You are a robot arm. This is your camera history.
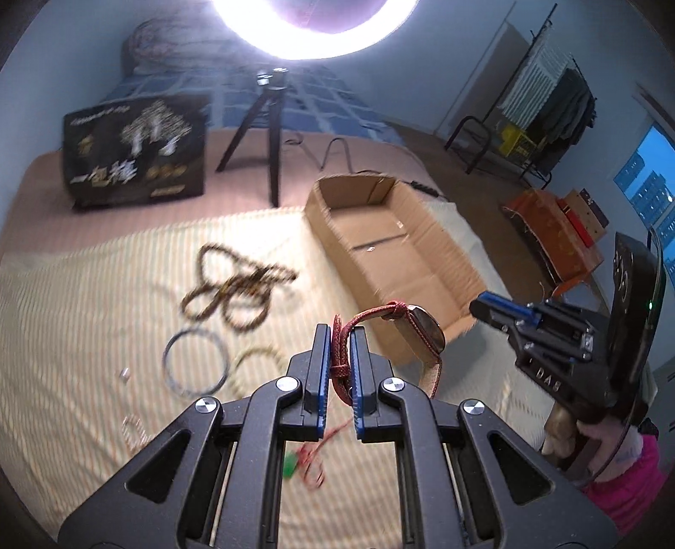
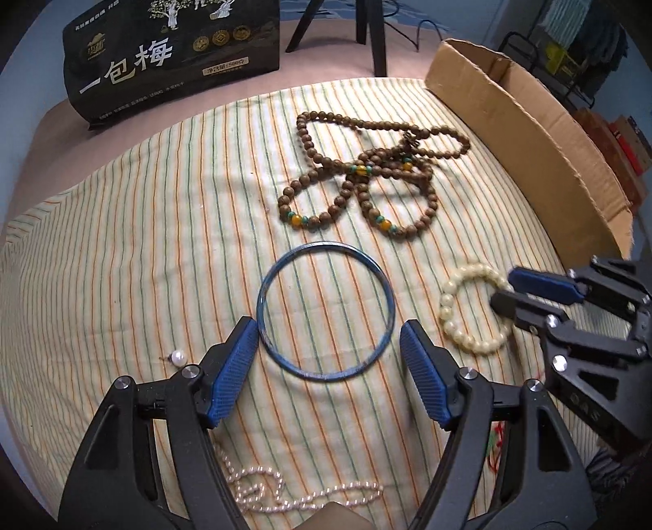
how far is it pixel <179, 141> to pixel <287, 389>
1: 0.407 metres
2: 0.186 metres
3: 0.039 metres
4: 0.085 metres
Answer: 2: 0.186 metres
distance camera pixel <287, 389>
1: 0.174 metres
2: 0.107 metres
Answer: 2: 0.107 metres
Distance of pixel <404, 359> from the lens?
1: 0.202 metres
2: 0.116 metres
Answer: 2: 0.116 metres
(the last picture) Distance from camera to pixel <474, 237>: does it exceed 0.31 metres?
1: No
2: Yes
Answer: 1: No
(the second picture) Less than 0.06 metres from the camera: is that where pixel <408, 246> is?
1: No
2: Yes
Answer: 1: No
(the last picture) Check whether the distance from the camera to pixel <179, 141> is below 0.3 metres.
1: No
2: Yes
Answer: 2: Yes
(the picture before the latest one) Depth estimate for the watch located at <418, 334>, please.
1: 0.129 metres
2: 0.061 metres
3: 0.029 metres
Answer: 1: 0.129 metres
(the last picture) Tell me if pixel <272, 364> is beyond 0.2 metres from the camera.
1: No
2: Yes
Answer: 1: No
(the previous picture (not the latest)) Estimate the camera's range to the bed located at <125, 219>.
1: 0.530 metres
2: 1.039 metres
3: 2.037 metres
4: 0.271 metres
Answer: 4: 0.271 metres
